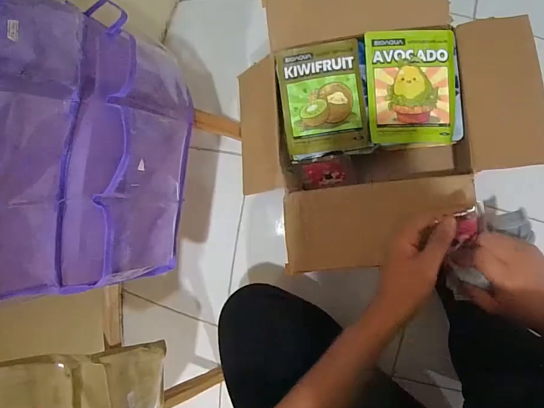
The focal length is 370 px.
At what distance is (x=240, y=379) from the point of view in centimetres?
45.1

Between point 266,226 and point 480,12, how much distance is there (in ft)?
1.85

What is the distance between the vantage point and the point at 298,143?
49.3 cm

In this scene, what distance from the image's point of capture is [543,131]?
32.0cm

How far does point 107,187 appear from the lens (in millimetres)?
362

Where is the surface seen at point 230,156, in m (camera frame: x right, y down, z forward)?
(-0.072, -0.080, 0.622)

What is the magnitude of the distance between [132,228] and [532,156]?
468mm

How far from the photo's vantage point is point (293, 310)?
1.563 ft

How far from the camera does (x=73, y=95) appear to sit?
1.064ft

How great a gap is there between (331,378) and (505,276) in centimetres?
19.4

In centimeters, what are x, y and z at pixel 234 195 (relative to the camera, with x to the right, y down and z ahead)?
(-6.4, -1.6, 62.2)

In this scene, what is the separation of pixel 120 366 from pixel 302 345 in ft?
0.79

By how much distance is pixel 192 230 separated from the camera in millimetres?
655

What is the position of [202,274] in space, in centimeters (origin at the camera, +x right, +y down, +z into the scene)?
(-12.8, 12.2, 65.2)

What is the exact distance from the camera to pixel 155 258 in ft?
1.54

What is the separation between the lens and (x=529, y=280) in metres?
0.28

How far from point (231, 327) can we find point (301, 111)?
11.89 inches
